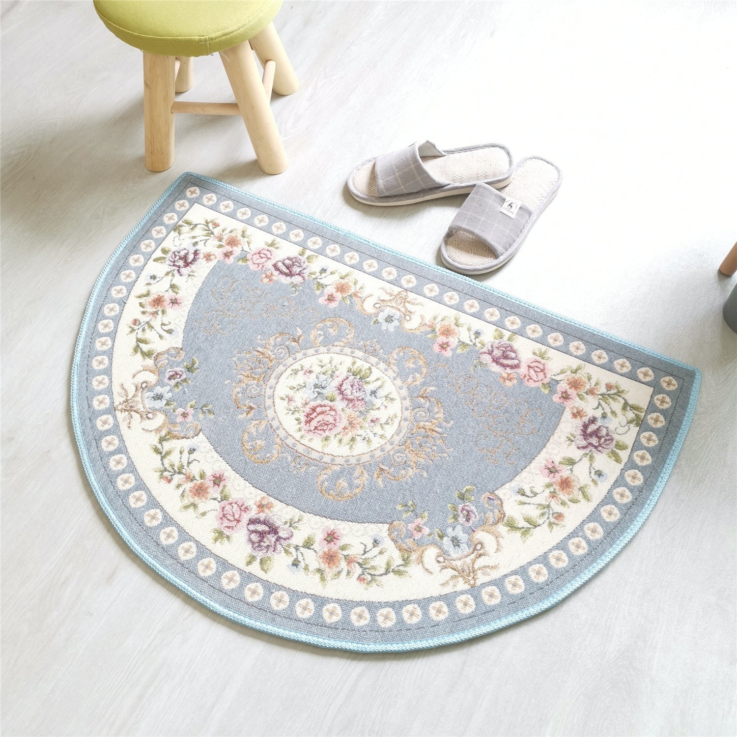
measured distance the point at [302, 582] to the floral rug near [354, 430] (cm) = 22
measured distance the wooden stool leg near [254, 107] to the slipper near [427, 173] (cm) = 28
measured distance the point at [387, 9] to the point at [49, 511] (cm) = 105
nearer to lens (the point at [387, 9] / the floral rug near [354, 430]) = floral rug near [354, 430]
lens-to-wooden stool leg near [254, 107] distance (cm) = 155
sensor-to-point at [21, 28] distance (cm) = 188
